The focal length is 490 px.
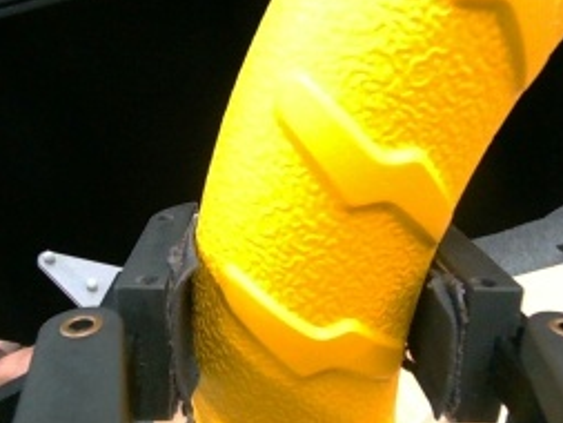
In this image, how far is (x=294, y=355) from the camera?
7.7cm

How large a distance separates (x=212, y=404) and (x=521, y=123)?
129.0 centimetres

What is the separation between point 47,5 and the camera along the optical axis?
860mm

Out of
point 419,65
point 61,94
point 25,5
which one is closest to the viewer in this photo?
point 419,65

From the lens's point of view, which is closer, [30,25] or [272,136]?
[272,136]

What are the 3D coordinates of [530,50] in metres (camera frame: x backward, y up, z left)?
(-0.069, 0.022, -0.034)

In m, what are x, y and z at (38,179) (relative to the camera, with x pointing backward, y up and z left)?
(-1.065, 0.073, 0.550)

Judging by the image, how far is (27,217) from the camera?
110.8 centimetres

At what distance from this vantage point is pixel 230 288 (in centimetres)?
7.7

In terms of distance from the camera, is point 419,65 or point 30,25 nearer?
point 419,65

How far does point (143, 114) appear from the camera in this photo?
1022 millimetres

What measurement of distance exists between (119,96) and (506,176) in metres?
0.970

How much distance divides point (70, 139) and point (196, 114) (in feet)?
0.921

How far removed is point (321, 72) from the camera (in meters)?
0.067

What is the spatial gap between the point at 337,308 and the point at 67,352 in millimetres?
39

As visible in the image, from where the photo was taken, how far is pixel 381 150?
0.068m

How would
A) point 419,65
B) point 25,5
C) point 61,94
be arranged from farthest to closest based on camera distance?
point 61,94, point 25,5, point 419,65

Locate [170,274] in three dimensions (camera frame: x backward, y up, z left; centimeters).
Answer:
(-7.5, -1.0, 1.7)

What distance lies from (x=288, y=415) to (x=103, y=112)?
40.52 inches

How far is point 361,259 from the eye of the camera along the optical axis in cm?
7.4

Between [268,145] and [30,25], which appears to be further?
[30,25]

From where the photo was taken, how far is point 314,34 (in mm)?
67
